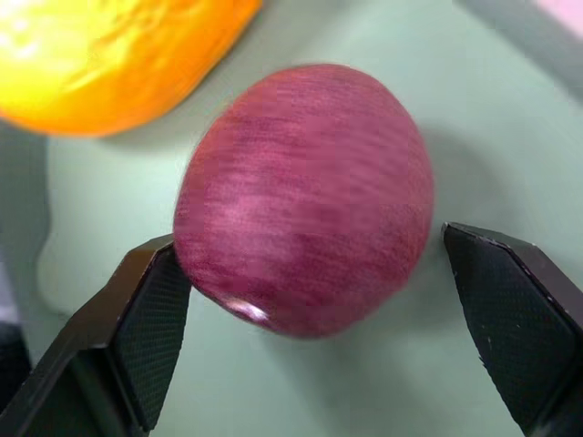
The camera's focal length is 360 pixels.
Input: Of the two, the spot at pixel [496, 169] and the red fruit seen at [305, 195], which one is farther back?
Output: The farther one is the spot at pixel [496, 169].
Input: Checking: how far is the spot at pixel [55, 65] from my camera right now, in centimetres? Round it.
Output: Roughly 10 cm from the viewpoint.
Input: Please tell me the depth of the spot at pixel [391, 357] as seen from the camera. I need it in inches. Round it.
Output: Around 4 in.
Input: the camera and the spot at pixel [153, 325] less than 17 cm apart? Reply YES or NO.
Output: YES
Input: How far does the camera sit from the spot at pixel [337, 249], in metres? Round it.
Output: Looks like 0.06 m.
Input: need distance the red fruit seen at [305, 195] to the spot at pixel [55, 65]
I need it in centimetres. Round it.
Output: Approximately 8 cm.
